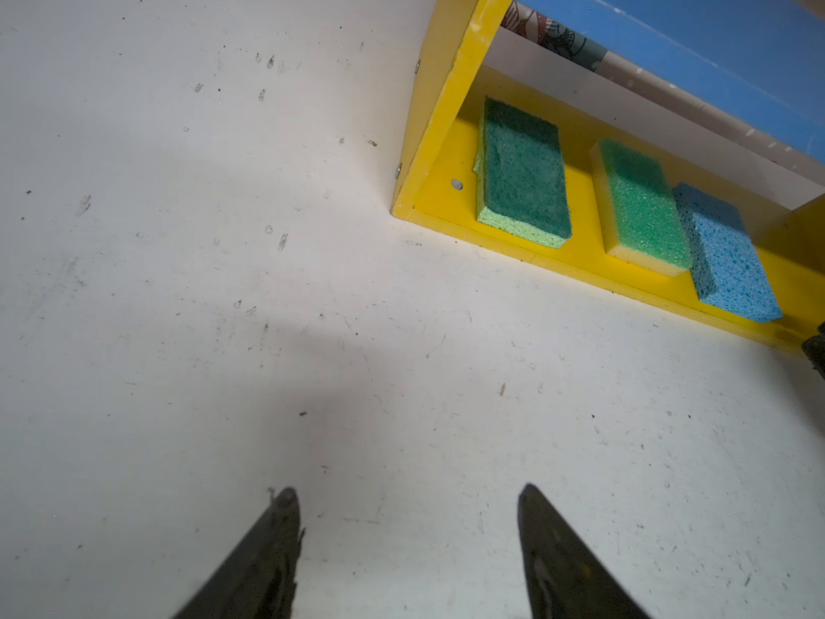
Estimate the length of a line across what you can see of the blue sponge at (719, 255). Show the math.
Actual span ≈ 12.9 cm
Opposite edges: (690, 186), (745, 317)
Span in pixels = √((745 − 690)² + (317 − 186)²) = 142 px
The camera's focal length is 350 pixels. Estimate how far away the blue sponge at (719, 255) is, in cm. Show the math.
Distance from the camera = focal length × actual span ÷ span in pixels = 350 × 12.9 ÷ 142 = 31.8 cm
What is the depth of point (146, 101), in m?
0.219
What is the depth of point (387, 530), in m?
0.164
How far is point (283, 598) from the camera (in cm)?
8.3
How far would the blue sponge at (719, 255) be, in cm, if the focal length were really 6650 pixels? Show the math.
Distance from the camera = focal length × actual span ÷ span in pixels = 6650 × 12.9 ÷ 142 = 604.1 cm
